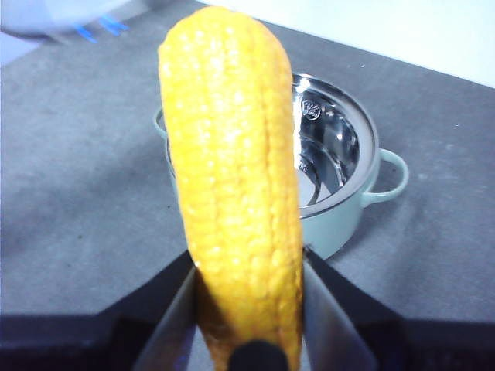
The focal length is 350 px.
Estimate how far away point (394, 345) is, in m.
0.062
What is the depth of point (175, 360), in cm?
9.4
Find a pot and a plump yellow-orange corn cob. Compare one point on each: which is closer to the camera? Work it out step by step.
Pot: at (332, 151), depth ≈ 44.3 cm
Plump yellow-orange corn cob: at (233, 171), depth ≈ 9.6 cm
Comparison: 9.6 < 44.3
Closer: plump yellow-orange corn cob
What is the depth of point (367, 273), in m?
0.426
